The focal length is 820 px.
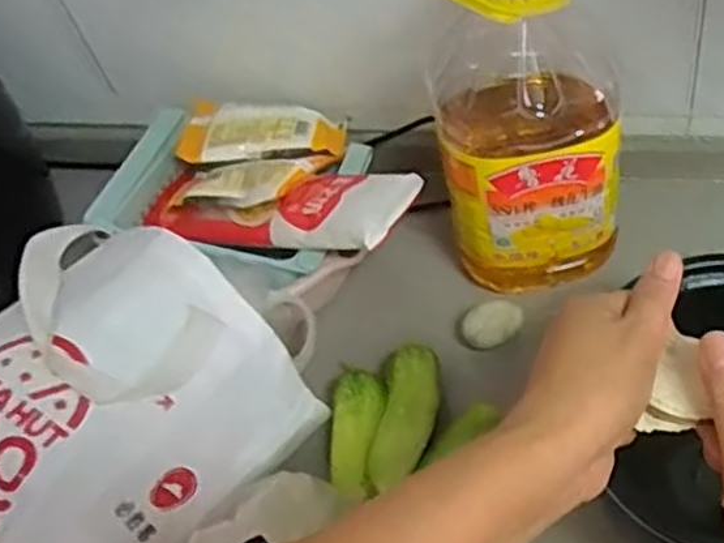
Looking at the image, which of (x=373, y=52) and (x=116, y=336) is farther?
(x=373, y=52)

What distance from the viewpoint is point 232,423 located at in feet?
2.16

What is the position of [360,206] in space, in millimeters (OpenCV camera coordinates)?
(3, -53, 693)

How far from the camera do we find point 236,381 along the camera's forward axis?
653 millimetres

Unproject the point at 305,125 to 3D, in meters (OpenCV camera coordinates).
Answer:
(-0.047, -0.138, 0.812)

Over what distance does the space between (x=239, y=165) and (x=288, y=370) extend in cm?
21.8

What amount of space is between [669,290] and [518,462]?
0.398ft

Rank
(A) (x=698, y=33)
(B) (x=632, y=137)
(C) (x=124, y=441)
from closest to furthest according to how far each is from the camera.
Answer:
(C) (x=124, y=441), (A) (x=698, y=33), (B) (x=632, y=137)

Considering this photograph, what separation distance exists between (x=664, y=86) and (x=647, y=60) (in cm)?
3.4

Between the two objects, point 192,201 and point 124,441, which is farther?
point 192,201

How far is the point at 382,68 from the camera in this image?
0.81 m

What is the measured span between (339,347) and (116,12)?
1.292 feet

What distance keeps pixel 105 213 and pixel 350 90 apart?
250 mm

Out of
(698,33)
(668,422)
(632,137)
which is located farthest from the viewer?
(632,137)

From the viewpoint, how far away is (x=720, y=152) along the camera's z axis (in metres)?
0.79

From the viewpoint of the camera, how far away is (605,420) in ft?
1.14

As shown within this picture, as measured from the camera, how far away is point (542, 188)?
665 millimetres

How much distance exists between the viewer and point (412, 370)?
707 mm

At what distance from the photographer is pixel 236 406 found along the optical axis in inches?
25.88

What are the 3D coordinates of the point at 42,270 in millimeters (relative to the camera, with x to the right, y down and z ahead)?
(-206, -1, 626)

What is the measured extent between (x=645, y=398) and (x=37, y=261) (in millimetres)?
432

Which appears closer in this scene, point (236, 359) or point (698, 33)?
point (236, 359)

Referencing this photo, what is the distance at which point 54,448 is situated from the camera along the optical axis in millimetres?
586
